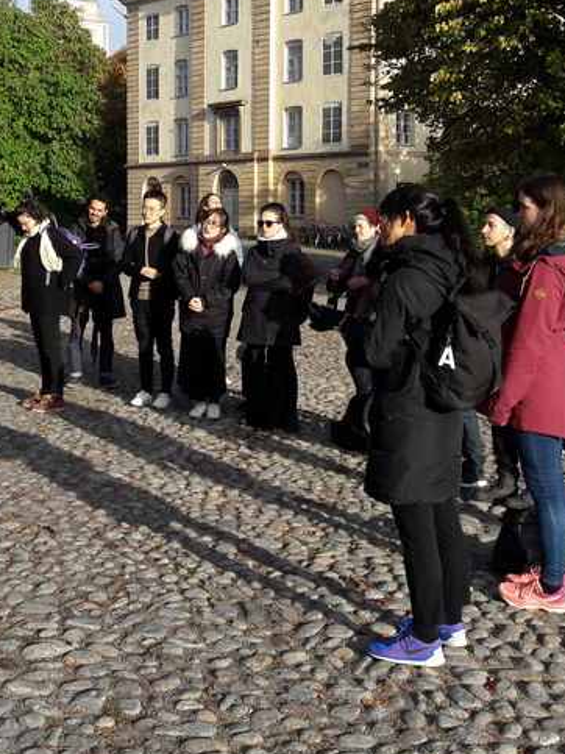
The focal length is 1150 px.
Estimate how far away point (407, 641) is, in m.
4.011
